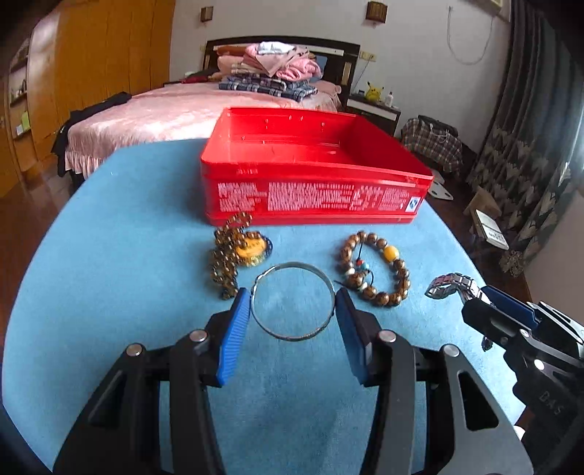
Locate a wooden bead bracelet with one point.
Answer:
[375, 268]

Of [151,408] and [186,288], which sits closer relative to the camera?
[151,408]

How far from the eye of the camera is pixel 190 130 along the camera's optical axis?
0.571 m

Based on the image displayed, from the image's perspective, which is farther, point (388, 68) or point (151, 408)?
point (388, 68)

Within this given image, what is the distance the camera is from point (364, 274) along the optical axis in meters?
0.177

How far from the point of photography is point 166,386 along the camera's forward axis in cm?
10.1

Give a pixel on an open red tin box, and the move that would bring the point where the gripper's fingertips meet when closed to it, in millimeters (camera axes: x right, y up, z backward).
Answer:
(313,196), offset (19, 74, -72)

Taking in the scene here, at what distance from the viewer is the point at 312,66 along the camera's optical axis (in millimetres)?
1095

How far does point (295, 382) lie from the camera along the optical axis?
0.120 m

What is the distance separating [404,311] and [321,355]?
0.268 ft

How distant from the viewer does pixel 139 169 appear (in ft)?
0.911

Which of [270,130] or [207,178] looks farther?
[270,130]

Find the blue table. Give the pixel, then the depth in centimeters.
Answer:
(110, 255), 16.3 centimeters

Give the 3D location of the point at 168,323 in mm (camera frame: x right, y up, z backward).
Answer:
(-89, -59, -134)

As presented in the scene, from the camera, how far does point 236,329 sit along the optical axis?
9.0 cm

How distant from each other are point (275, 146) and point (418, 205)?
25.2 centimetres

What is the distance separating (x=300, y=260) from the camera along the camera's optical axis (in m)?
0.192

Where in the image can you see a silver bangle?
[292, 302]

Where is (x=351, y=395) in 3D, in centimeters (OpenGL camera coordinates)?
(3.7, -9.9, -11.5)

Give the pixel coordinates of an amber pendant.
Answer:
(238, 251)

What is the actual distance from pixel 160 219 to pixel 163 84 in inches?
132.57

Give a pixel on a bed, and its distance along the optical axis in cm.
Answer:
[176, 113], 67.7 cm

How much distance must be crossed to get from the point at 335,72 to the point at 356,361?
2.448 m
